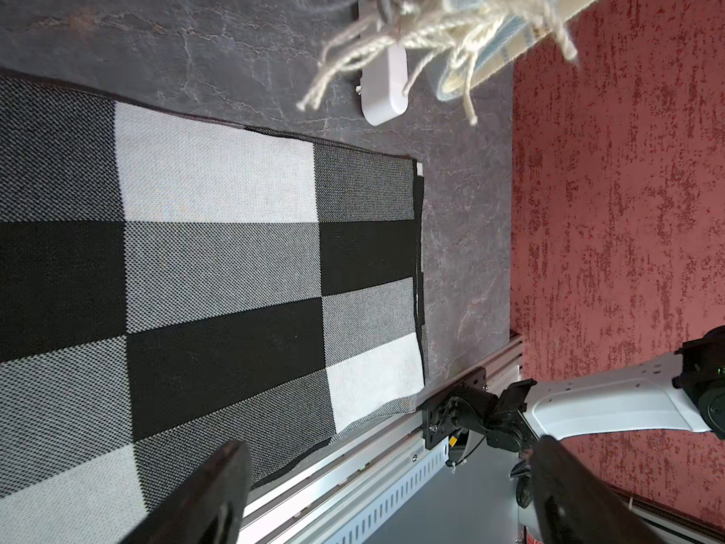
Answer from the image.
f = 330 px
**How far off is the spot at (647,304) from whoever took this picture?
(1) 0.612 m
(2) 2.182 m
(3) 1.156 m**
1

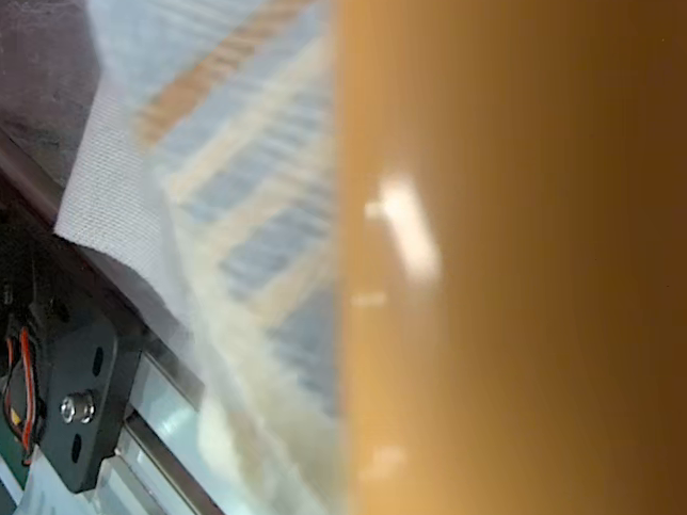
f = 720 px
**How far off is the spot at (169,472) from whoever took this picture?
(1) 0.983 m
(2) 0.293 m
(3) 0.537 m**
2

